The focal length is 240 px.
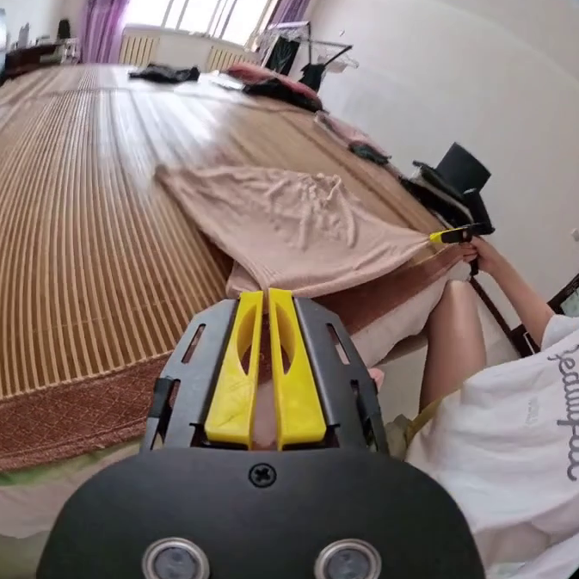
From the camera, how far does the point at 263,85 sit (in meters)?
1.361

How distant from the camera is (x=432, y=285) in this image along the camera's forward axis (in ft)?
2.419

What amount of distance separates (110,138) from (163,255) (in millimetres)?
495

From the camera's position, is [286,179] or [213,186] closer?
[213,186]

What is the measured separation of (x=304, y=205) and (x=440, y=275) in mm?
560

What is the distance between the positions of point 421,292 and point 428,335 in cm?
23.6

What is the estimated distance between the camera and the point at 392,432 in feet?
2.216

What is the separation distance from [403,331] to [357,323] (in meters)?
0.238

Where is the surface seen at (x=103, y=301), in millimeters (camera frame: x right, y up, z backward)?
(-249, -16, -267)

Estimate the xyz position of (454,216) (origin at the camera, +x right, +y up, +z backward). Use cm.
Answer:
(94.1, 40.5, -117.6)

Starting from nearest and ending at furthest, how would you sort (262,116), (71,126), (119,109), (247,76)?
(71,126)
(119,109)
(262,116)
(247,76)

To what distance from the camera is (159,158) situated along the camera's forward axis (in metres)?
0.515

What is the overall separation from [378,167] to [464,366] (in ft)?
3.842

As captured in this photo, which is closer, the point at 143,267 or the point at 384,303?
the point at 143,267

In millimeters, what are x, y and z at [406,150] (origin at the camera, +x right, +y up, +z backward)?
(1816, 2064, -3142)

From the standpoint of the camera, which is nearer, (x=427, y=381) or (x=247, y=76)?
(x=427, y=381)

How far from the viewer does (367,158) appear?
1.338 metres

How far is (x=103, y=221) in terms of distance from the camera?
1.099ft

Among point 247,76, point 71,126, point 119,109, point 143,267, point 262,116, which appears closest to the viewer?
point 143,267

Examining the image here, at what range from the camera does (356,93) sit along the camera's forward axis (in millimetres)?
3294

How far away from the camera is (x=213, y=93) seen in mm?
1106

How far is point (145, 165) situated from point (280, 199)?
1.142 ft

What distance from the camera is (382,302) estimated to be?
0.539m
